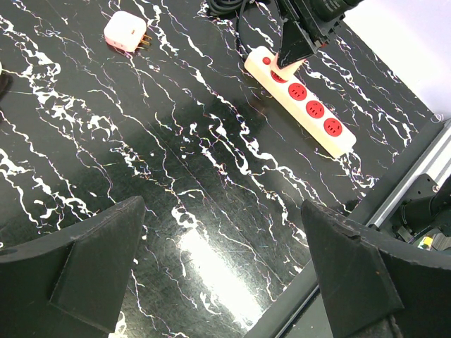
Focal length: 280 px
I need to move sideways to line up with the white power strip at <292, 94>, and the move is 11.6cm to the right.
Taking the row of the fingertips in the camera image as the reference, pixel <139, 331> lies below it.
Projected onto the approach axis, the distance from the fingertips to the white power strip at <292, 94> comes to 33.9cm.
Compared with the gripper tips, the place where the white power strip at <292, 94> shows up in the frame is higher.
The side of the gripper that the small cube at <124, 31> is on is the left.
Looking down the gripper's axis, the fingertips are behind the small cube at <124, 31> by 39.6cm.
